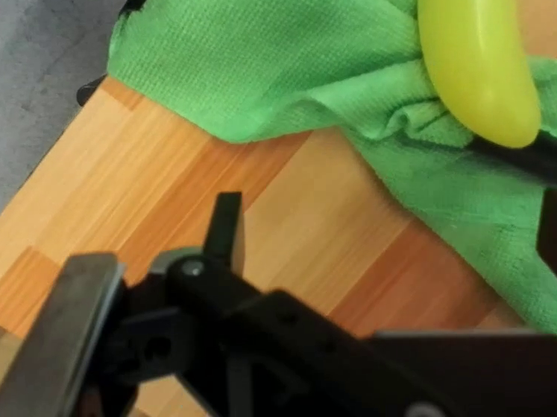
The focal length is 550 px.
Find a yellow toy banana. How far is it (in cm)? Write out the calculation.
Position in the image: (477, 22)
Edges: (418, 25), (518, 13)
Size in pixels = √((518 - 418)² + (25 - 13)²) = 101 px
Actual size ≈ 3.3 cm
Depth = focal length · actual size / size in pixels = 550 · 3.3 / 101 = 18.0 cm
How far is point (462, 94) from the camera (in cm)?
18.2
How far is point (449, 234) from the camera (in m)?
0.233
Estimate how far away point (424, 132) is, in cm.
19.9
